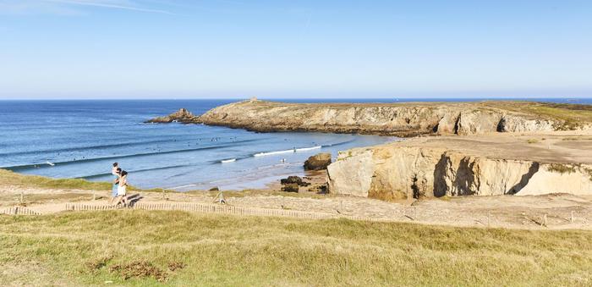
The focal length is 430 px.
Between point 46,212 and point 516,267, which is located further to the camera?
point 46,212

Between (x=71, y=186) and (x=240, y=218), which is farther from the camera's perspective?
(x=71, y=186)

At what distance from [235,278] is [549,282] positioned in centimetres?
1067

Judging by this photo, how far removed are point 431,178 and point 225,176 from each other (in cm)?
2704

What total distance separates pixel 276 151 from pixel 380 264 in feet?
212

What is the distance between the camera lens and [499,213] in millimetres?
26406

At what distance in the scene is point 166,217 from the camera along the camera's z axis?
894 inches

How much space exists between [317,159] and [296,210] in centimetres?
3363

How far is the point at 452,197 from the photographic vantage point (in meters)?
31.2

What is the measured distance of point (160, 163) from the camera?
212 ft

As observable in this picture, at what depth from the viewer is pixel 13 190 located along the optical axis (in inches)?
1255

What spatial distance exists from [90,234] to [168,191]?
15893mm

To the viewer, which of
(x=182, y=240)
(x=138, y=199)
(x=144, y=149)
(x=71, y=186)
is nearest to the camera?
(x=182, y=240)

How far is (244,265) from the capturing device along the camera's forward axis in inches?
613

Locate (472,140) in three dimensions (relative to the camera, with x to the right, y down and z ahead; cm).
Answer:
(1980, -28, 4828)

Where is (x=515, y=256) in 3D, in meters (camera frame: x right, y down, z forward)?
(8.74, 4.51, 17.12)

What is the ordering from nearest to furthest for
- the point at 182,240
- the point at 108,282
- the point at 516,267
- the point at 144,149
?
the point at 108,282, the point at 516,267, the point at 182,240, the point at 144,149

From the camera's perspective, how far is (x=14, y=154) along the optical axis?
71.0m

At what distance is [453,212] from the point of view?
27125mm

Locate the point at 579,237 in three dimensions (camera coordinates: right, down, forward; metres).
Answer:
(13.90, 4.60, 21.06)

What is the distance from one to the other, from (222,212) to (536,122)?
70.6m

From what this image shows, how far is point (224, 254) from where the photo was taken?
16500mm

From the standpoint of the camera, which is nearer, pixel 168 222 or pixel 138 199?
pixel 168 222
